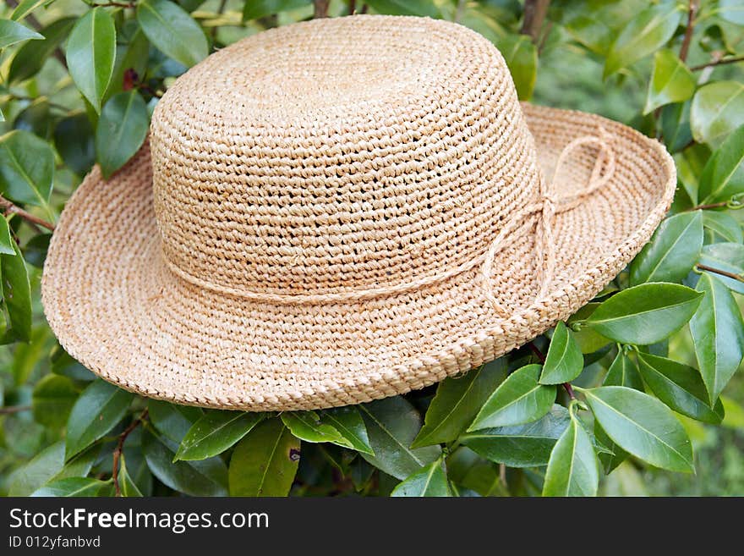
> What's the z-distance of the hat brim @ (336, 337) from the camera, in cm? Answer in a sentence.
The estimated depth of the hat brim @ (336, 337) from the camera is 55.1 cm.
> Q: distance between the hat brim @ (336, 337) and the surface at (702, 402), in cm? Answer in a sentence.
Between the hat brim @ (336, 337) and the surface at (702, 402), the distance is 19.5 cm.
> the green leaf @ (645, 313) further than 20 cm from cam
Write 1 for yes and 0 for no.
1
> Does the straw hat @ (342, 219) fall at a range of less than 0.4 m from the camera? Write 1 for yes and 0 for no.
0
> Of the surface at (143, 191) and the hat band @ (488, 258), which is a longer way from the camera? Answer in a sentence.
As for the surface at (143, 191) and the hat band @ (488, 258), the farther away is the surface at (143, 191).
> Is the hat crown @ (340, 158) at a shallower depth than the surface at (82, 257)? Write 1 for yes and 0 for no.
1
